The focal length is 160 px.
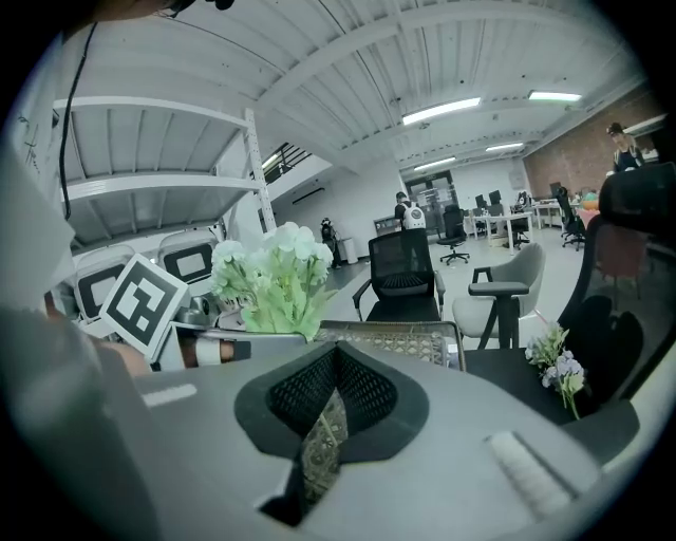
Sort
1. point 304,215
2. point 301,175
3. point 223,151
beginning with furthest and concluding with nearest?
point 304,215 → point 301,175 → point 223,151

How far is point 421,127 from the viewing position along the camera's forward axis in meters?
1.98

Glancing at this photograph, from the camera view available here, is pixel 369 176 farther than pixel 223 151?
Yes

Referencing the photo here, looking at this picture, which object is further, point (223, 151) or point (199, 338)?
point (223, 151)

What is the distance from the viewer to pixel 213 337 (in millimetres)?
109

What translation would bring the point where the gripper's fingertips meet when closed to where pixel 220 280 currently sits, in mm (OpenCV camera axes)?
(-129, -36, 53)

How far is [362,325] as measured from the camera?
26.64 inches

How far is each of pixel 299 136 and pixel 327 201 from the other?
7.931 ft

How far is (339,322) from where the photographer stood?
0.75 meters

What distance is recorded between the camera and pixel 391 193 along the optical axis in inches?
155.88

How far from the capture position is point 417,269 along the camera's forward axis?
111.8 centimetres

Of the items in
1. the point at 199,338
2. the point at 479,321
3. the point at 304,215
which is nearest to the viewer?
the point at 199,338

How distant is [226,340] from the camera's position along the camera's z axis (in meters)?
0.12

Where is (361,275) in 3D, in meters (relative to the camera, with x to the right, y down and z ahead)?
(0.452, 0.193, 3.124)

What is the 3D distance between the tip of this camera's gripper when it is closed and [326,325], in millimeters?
692

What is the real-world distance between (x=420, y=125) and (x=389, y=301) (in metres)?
2.84

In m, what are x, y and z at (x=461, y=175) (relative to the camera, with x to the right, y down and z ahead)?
(3.797, -2.783, 3.880)

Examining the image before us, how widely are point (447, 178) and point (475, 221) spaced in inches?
63.70

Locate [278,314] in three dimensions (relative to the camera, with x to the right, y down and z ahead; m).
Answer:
(-0.066, 0.054, 0.166)

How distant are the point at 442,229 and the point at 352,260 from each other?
304.7cm

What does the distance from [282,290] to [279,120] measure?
2650mm

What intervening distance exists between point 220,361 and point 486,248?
4.35 m

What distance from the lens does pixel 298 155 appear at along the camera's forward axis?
11.996ft

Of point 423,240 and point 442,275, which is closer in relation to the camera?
point 423,240

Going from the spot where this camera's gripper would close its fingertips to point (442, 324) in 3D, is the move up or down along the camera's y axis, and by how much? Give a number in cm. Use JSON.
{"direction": "down", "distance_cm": 16.3}

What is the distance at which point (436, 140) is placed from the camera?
297.9cm

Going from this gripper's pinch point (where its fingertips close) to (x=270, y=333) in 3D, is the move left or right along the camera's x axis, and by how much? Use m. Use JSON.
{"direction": "left", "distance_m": 0.063}
